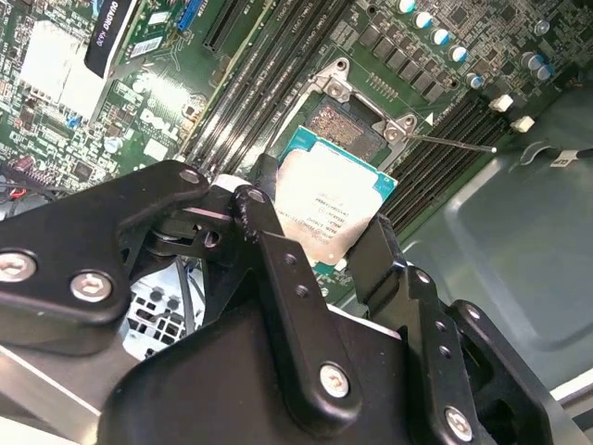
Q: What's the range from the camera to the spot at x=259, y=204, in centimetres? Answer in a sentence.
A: The range from the camera to the spot at x=259, y=204 is 10.8 centimetres.
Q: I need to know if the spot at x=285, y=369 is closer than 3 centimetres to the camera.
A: nope
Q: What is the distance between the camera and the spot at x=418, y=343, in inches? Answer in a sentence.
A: Measured from the camera, the spot at x=418, y=343 is 3.3 inches away.
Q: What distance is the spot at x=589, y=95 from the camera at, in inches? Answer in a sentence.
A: Looking through the camera, the spot at x=589, y=95 is about 8.2 inches away.
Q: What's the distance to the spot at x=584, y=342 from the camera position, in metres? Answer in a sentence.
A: In this image, the depth of the spot at x=584, y=342 is roughly 0.143 metres.
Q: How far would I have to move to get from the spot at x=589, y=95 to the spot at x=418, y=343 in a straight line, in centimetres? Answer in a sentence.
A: The spot at x=418, y=343 lies at a distance from the spot at x=589, y=95 of about 21.1 centimetres.
